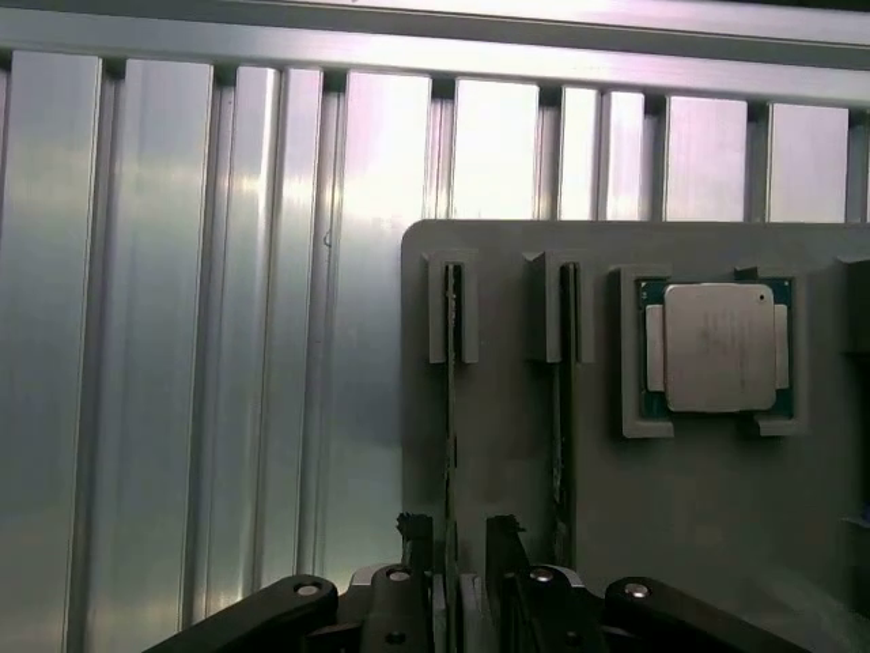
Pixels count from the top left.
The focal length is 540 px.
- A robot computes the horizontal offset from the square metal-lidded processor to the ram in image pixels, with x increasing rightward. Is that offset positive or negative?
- Negative
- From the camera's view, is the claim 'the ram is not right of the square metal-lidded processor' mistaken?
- No
